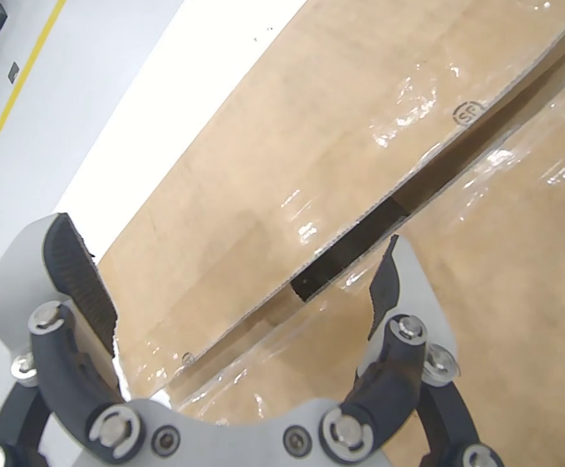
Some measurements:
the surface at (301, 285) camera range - 16.9 centimeters
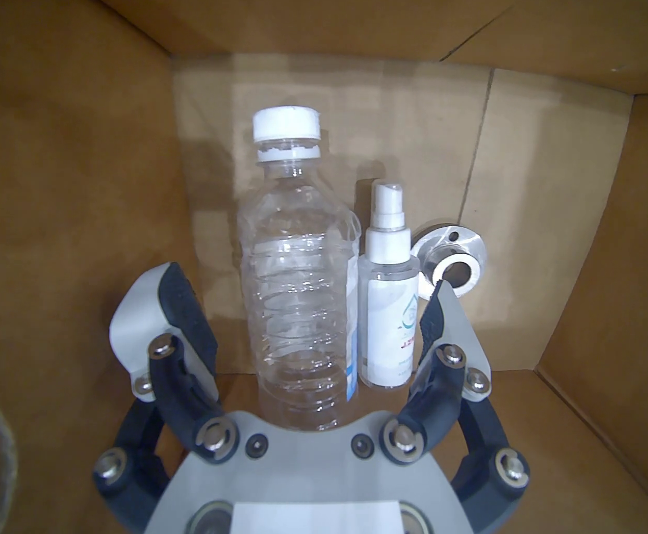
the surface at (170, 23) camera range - 9.7 centimeters
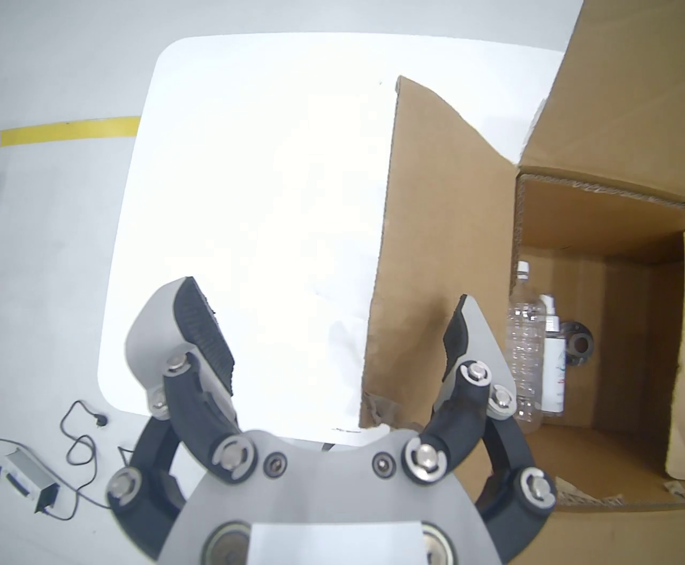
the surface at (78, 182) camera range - 105.5 centimeters
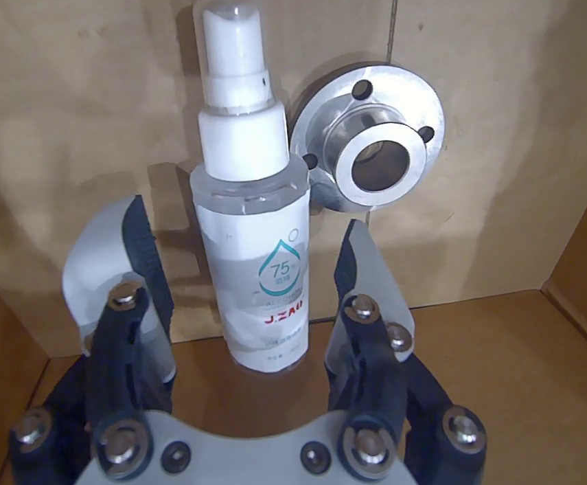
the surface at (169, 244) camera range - 14.1 centimeters
